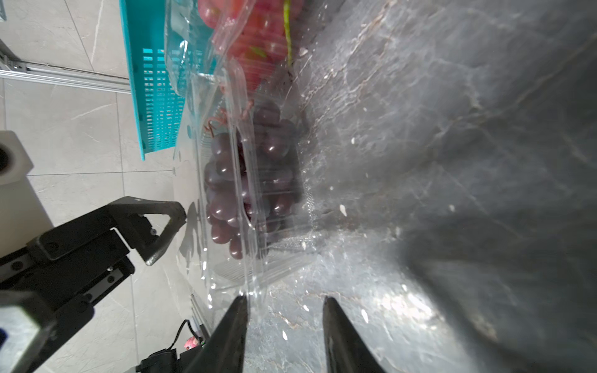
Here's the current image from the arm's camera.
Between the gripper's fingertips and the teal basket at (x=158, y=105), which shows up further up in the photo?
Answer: The teal basket at (x=158, y=105)
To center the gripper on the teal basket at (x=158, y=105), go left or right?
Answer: Left
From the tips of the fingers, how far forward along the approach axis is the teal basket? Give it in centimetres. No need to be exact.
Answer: 25 cm
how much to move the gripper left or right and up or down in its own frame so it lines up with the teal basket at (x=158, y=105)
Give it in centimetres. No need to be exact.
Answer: 19 cm left, 5 cm up
